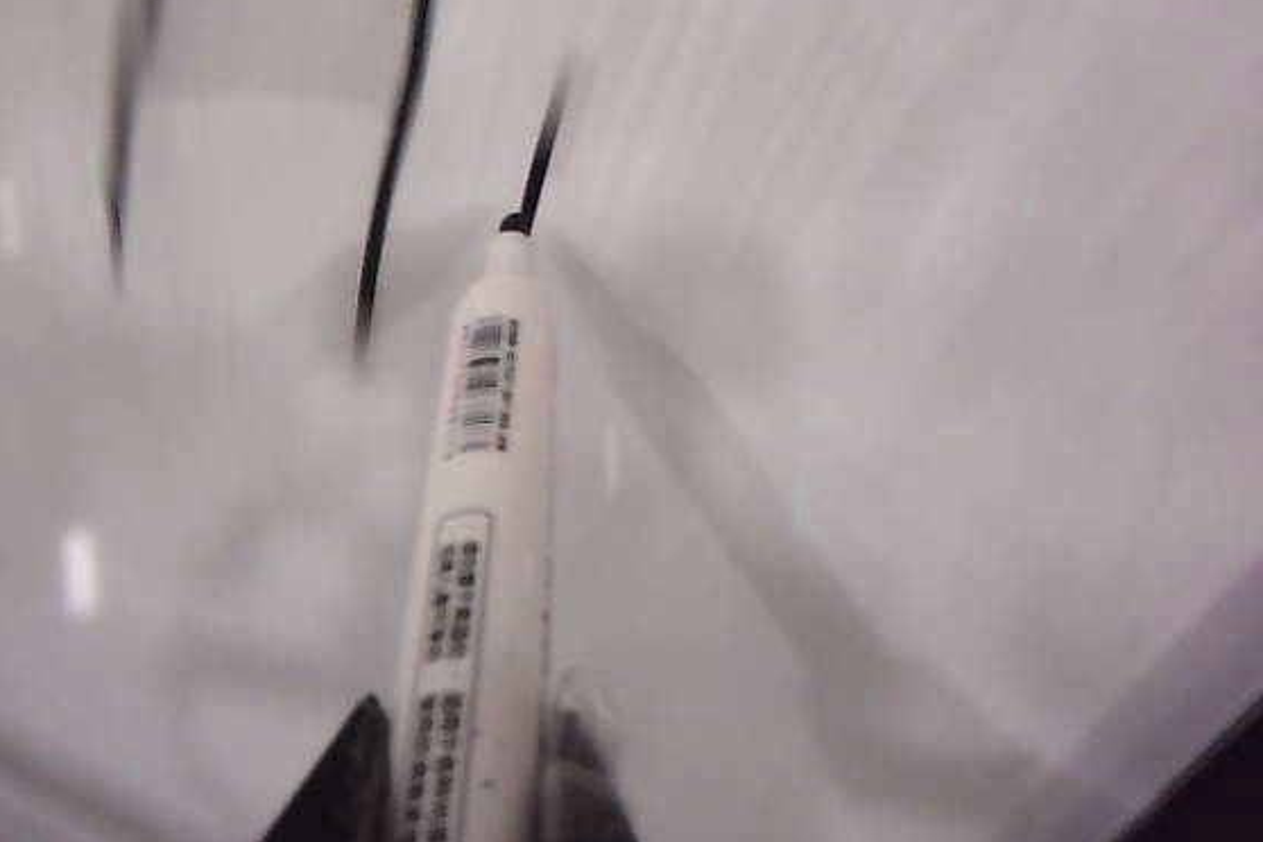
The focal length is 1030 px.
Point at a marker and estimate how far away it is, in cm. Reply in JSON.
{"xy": [478, 548], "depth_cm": 10.7}
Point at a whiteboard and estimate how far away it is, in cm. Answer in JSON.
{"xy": [949, 143], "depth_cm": 15.2}
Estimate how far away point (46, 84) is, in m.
0.19
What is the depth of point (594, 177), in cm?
16.8
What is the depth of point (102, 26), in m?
0.18
